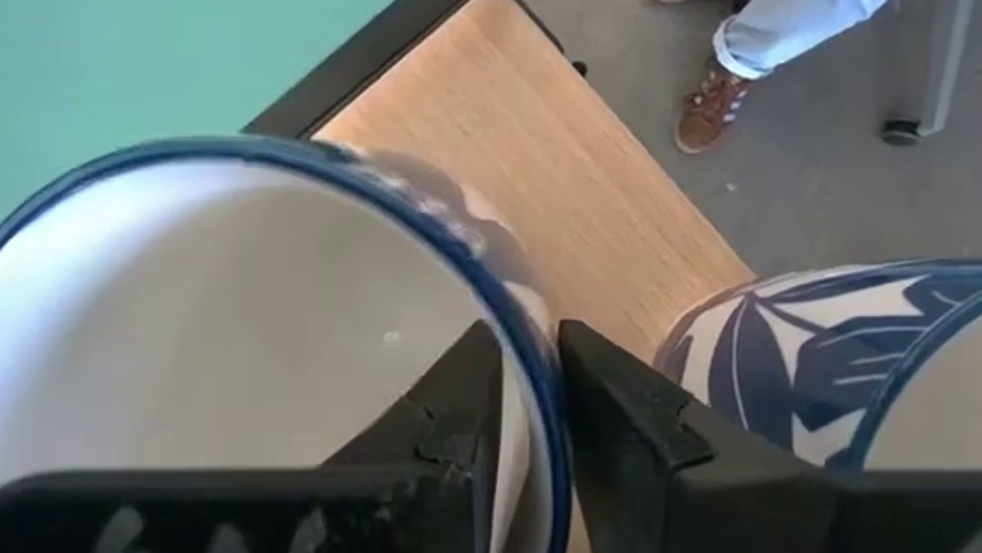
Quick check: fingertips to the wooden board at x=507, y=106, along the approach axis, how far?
9.1 cm ahead.
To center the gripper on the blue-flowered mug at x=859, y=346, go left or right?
Confirmed: right.
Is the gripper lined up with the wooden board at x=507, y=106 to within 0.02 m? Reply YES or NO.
NO
